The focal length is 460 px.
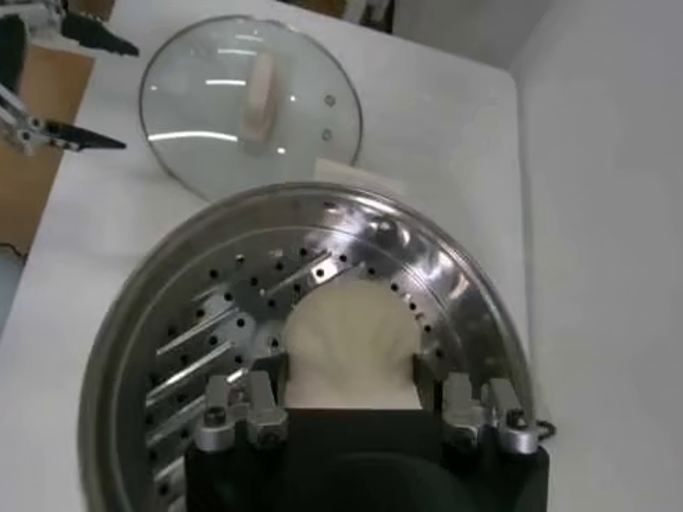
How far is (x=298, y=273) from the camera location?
0.374 m

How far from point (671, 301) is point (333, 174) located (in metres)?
0.335

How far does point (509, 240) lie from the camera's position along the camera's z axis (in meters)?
0.626

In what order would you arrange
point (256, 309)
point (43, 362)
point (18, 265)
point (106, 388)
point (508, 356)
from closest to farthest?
point (106, 388) < point (508, 356) < point (256, 309) < point (43, 362) < point (18, 265)

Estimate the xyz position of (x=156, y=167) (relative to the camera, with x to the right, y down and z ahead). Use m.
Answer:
(-0.216, -0.103, 0.525)

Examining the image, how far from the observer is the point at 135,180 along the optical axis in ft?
1.686

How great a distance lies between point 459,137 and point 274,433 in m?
0.591

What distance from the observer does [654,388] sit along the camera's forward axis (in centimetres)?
42.1

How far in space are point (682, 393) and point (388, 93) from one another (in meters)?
0.483

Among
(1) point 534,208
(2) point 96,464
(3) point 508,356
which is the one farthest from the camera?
(1) point 534,208

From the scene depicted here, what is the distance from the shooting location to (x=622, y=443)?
440 mm

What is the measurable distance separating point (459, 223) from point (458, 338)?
0.280 metres

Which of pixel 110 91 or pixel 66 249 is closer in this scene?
pixel 66 249

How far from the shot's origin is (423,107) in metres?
0.655

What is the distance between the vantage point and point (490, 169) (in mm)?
655

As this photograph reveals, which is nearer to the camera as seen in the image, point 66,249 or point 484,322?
point 484,322

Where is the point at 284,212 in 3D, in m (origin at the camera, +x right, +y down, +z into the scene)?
(-0.044, -0.034, 0.349)

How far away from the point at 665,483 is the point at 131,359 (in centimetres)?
44.9

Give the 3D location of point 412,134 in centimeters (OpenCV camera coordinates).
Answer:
(9.8, -16.9, 63.5)

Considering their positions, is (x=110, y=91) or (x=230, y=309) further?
(x=110, y=91)

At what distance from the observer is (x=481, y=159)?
25.83 inches

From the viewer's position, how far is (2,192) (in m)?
1.109

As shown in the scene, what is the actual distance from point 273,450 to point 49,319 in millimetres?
406
